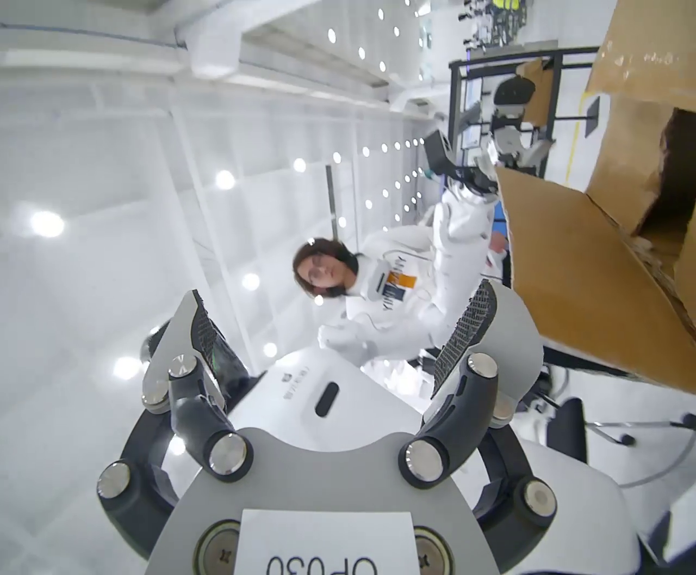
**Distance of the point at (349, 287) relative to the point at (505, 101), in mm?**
Around 737 mm

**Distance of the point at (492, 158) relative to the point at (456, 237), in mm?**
Around 189 mm

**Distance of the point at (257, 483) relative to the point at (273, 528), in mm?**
Around 10 mm

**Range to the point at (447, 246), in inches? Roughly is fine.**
Around 23 in

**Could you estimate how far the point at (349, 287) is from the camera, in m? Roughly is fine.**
Around 1.00 m

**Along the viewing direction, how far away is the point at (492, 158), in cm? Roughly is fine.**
Around 39 cm

